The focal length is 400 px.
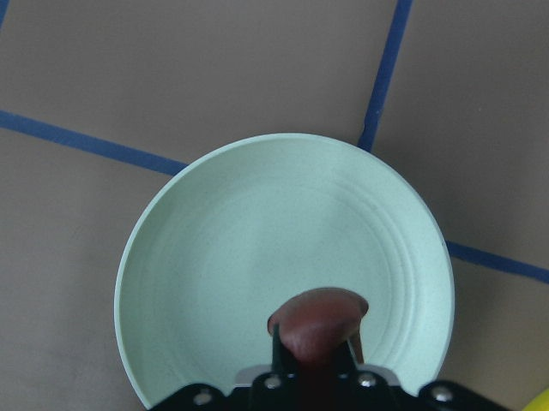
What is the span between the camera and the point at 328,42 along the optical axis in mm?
258

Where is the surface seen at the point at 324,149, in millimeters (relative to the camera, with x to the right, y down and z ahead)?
(27, -33, 233)

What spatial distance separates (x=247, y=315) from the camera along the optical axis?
0.247 m

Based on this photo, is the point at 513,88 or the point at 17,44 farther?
the point at 513,88

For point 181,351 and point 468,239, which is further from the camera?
point 468,239

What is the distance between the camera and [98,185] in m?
0.242

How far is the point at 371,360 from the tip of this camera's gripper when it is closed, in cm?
11.2

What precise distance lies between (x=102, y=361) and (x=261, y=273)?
0.110 meters

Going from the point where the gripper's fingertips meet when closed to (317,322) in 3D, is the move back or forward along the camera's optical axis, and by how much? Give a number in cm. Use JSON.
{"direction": "back", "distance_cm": 2.4}

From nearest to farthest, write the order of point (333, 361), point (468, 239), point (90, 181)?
1. point (333, 361)
2. point (90, 181)
3. point (468, 239)

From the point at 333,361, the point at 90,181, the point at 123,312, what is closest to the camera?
the point at 333,361

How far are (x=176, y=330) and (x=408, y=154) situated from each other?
18.5 centimetres

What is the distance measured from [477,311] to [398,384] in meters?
0.174

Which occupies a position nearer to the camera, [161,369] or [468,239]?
[161,369]

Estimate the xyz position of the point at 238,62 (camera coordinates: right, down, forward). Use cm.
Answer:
(-2.5, -9.0, 25.1)

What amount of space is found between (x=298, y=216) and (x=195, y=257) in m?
0.069

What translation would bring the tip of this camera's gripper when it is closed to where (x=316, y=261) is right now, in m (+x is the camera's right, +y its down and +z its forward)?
(0.012, -0.022, 0.091)

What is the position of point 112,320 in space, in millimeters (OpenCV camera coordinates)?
(-101, 71, 242)

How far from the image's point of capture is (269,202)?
24.8cm

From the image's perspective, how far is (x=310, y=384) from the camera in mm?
131

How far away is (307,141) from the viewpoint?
22.9 centimetres

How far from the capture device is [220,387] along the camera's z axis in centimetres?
24.4

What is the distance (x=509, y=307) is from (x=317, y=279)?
0.448 feet

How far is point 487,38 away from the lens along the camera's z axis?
0.883 ft

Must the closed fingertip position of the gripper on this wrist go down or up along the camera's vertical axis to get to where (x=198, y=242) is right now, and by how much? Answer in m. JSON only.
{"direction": "up", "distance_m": 0.035}

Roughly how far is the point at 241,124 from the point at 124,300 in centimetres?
12.5

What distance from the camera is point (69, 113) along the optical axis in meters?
0.240
